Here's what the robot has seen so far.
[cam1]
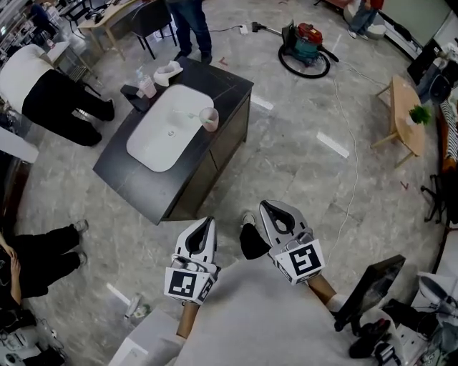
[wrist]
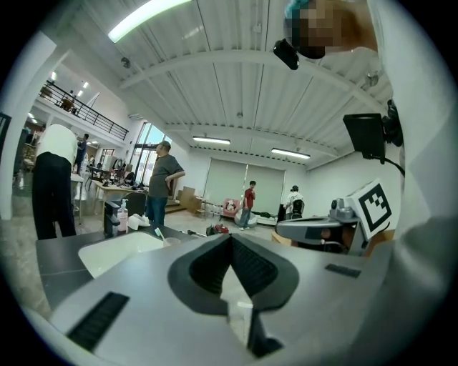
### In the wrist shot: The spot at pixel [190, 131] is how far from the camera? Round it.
2.9 meters

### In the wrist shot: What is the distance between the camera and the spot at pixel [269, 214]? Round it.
4.2 meters

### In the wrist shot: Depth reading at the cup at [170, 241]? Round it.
0.4 meters

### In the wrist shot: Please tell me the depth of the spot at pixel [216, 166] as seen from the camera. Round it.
4.6 meters

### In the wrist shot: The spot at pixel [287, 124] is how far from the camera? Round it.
2.1 meters

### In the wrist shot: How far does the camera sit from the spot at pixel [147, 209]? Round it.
1.4 meters

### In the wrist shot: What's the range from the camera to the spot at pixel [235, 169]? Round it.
4.5 meters

